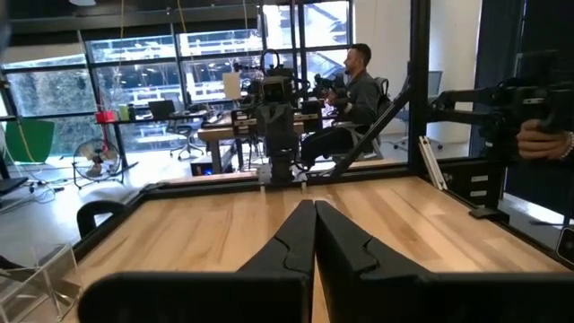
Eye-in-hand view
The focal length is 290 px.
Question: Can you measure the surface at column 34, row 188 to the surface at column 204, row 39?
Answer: ~2.83 metres

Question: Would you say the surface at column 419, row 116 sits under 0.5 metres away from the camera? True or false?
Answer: false

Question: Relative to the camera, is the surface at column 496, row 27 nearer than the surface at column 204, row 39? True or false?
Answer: true

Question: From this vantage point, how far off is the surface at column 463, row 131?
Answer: ~3.60 metres

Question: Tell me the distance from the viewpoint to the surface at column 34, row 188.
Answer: ~3.51 metres

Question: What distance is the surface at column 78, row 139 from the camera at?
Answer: ~3.90 metres

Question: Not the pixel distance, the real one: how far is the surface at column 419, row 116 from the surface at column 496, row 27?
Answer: ~2.44 metres

